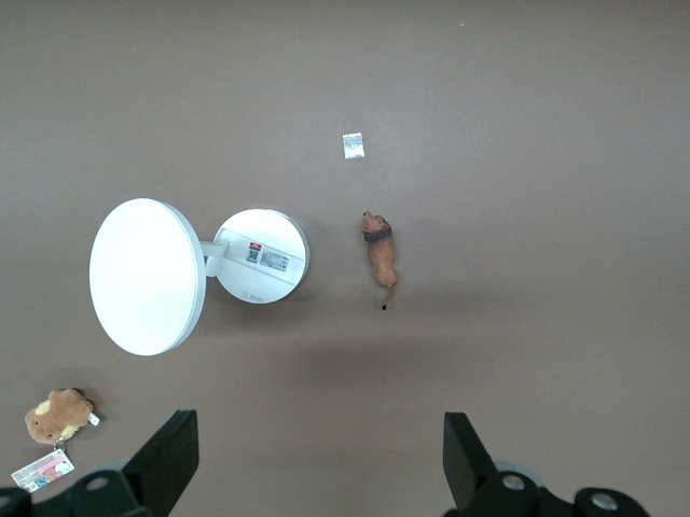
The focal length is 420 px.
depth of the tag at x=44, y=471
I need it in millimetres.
594 millimetres

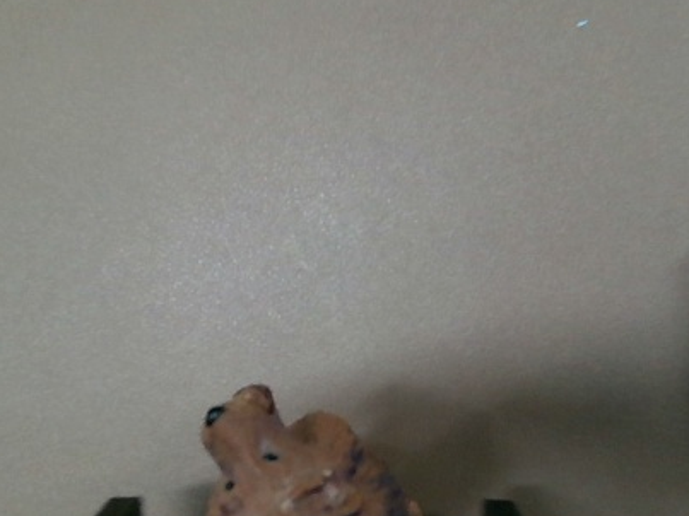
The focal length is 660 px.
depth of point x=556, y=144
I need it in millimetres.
167 millimetres

